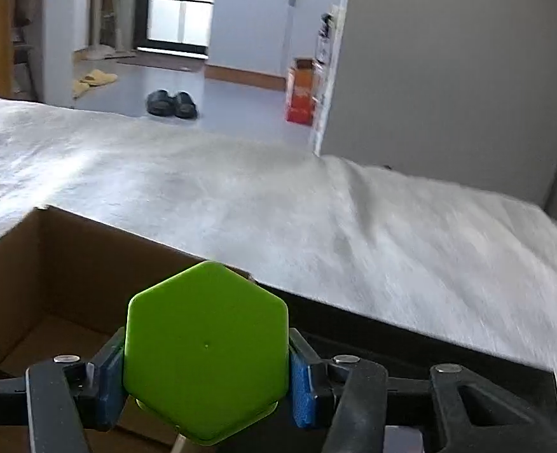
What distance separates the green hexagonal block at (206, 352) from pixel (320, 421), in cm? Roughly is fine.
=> 3 cm
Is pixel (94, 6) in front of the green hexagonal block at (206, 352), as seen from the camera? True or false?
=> false
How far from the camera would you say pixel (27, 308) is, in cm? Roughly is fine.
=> 28 cm
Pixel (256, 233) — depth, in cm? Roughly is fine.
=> 51 cm
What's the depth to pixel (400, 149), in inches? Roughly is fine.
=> 63 in
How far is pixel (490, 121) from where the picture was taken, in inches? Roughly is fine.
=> 59 in
